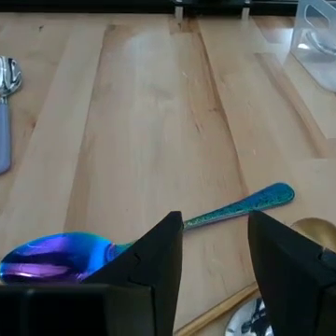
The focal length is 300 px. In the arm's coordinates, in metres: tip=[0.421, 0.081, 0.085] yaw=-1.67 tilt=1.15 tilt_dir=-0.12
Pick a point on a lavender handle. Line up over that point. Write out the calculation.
Lavender handle: at (0, 140)
Spot straight below the gripper: (201, 318)
Gap right in the picture: about -0.176 m
Gap up in the picture: about 0.143 m
Picture right, in the arm's axes = (cos(yaw), sin(yaw)) = (cos(-1.67), sin(-1.67)) = (-0.099, -0.995)
Picture up, in the arm's axes = (-sin(yaw), cos(yaw)) = (0.995, -0.099)
Move = gap right * picture right + gap up * picture up = -0.176 * (-0.099, -0.995) + 0.143 * (0.995, -0.099) = (0.160, 0.161) m
Target = tip + move = (0.421, 0.081) + (0.160, 0.161) = (0.581, 0.242) m
Length of the move = sqrt(0.160^2 + 0.161^2) = 0.227 m
Lined up before moving (within 0.02 m)? 0.227 >= 0.02, so no
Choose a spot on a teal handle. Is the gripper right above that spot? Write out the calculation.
Teal handle: at (270, 196)
Spot straight below the gripper: (201, 318)
Gap right in the picture: about 0.055 m
Gap up in the picture: about 0.091 m
Picture right, in the arm's axes = (cos(yaw), sin(yaw)) = (cos(-1.67), sin(-1.67)) = (-0.099, -0.995)
Picture up, in the arm's axes = (-sin(yaw), cos(yaw)) = (0.995, -0.099)
Move = gap right * picture right + gap up * picture up = 0.055 * (-0.099, -0.995) + 0.091 * (0.995, -0.099) = (0.085, -0.064) m
Target = tip + move = (0.421, 0.081) + (0.085, -0.064) = (0.506, 0.017) m
Length of the move = sqrt(0.085^2 + (-0.064)^2) = 0.106 m
Lined up (within 0.02 m)? 0.106 >= 0.02, so no
